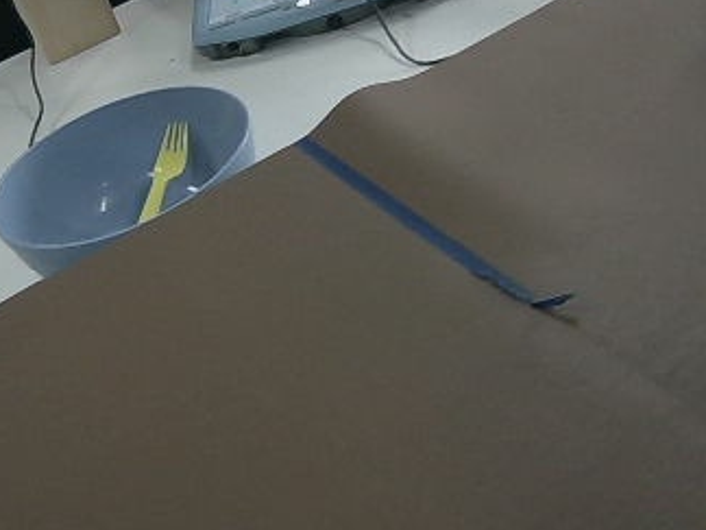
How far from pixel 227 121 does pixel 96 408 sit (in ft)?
0.989

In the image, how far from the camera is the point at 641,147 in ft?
1.780

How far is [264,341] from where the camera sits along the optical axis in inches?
19.78

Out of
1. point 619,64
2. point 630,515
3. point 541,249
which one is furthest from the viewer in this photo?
point 619,64

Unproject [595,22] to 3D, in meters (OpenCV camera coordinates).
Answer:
(0.158, -0.158, 0.660)

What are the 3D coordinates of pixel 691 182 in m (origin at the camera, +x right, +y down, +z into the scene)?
(0.167, -0.041, 0.510)

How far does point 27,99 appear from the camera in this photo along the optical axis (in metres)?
1.086

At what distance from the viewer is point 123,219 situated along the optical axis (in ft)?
2.472

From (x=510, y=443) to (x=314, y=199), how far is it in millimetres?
221

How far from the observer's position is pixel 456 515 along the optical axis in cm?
39.6

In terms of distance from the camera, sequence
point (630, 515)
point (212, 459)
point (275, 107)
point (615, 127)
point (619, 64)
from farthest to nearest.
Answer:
point (275, 107), point (619, 64), point (615, 127), point (212, 459), point (630, 515)

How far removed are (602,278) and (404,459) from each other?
0.424ft

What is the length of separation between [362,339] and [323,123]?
0.206 m

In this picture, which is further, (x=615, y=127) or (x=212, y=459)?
(x=615, y=127)

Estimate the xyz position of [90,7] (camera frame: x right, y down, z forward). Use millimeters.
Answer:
(-299, -292, 1122)

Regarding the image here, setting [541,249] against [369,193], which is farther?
[369,193]

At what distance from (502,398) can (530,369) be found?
0.020 metres

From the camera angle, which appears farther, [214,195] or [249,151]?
[249,151]

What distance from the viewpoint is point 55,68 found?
1.132 meters

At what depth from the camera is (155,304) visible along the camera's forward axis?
1.805 ft

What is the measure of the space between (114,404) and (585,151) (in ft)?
0.921

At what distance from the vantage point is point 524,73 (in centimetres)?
63.4

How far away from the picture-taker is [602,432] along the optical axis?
40.8cm
